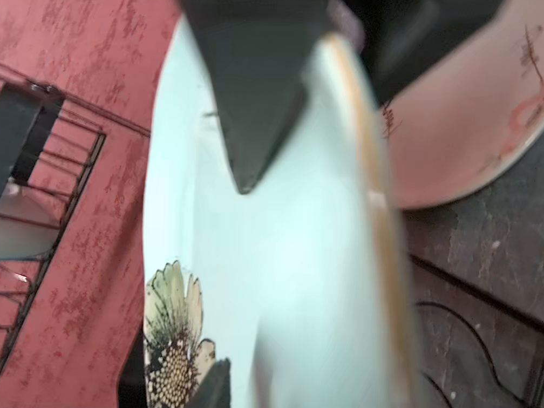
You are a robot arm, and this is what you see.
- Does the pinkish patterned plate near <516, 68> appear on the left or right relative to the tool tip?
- Right.
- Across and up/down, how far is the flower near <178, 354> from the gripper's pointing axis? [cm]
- 5.8 centimetres to the left / 6.9 centimetres down.
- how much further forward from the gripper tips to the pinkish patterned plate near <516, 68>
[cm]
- 17.1 centimetres.
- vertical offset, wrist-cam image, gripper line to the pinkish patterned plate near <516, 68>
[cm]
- 3.8 centimetres up.
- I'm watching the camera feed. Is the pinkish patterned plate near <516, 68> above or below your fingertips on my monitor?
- Above.
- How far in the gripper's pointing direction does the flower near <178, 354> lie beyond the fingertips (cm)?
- 6.3 centimetres.
